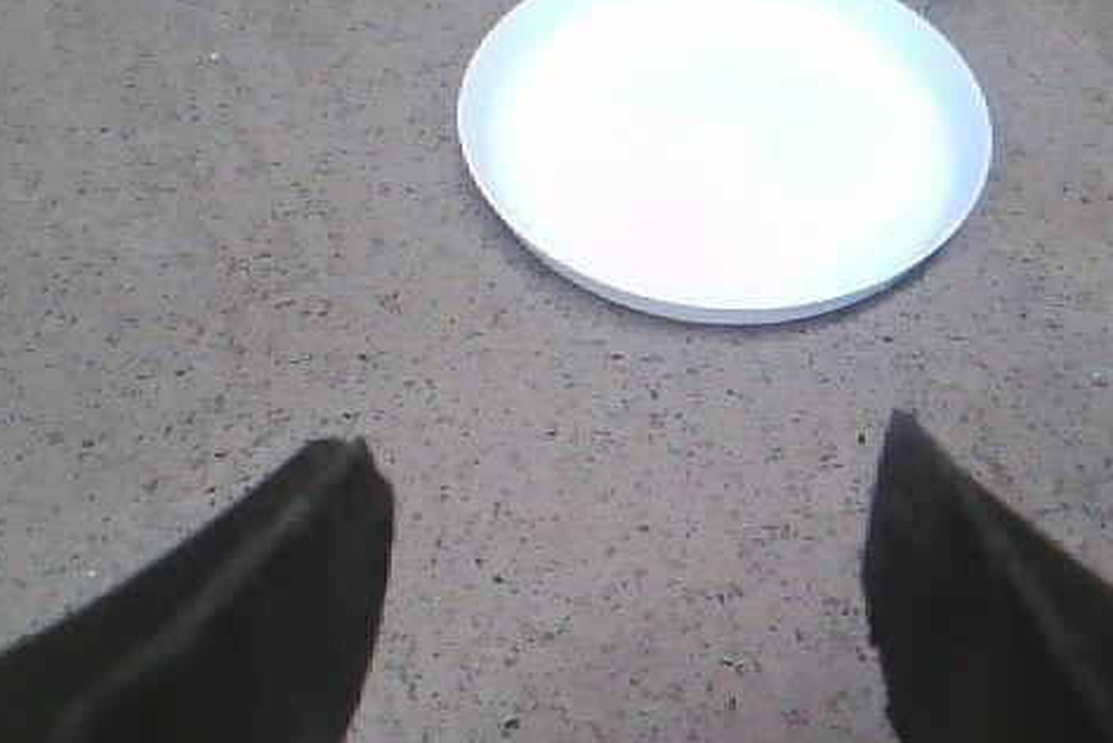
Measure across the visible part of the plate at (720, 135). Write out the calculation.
True size ≈ 17.9 cm
Opposite edges: (460, 136), (991, 136)
Size in pixels = 991 - 460 = 531 px
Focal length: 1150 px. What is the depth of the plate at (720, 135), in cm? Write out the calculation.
Depth = focal length · true size / size in pixels = 1150 · 17.9 / 531 = 38.8 cm
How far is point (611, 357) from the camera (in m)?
0.351
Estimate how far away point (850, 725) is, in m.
0.280
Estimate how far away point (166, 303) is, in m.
0.363
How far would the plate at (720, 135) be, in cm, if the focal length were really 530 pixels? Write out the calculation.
Depth = focal length · true size / size in pixels = 530 · 17.9 / 531 = 17.9 cm
